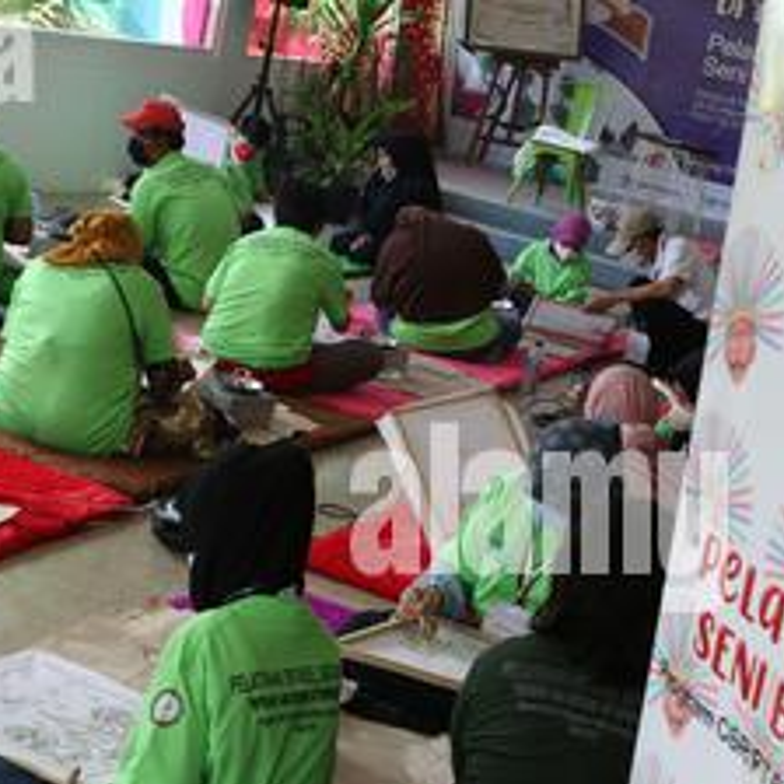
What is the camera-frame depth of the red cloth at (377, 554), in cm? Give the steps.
Edge pixels: (310, 554), (430, 554)
Actual size across the line of sight ≈ 34.0 cm
Apparent size = 430 − 310 = 120 px
Focal length ≈ 1610 px
Distance = focal length × actual size / apparent size = 1610 × 34.0 / 120 = 456.2 cm
